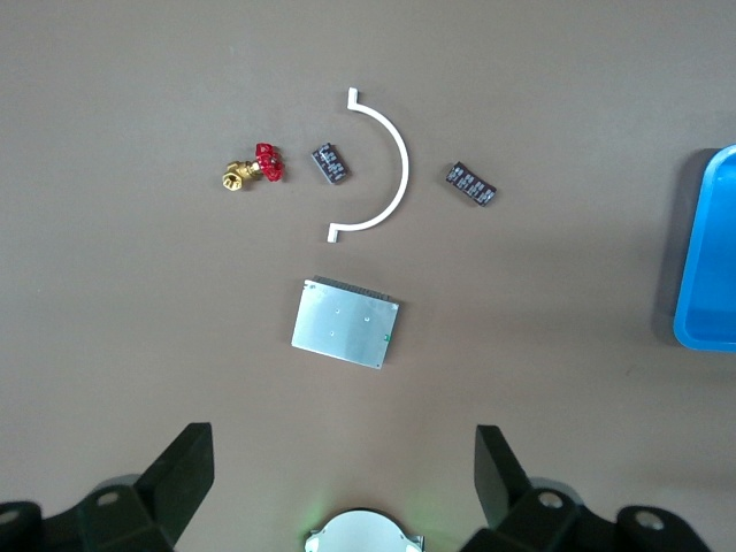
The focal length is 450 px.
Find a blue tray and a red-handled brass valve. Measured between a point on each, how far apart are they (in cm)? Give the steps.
Blue tray: pixel (706, 304), depth ~ 60.2 cm
Red-handled brass valve: pixel (267, 163), depth ~ 56.3 cm
Difference across the image ~ 61.6 cm
Depth difference = 60.2 - 56.3 = 3.9 cm
Distance = sqrt(difference across the image**2 + depth difference**2) = sqrt(61.6**2 + 3.9**2) = 61.7 cm
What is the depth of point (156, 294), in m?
0.658
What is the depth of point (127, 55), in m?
0.586
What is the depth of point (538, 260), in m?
0.608
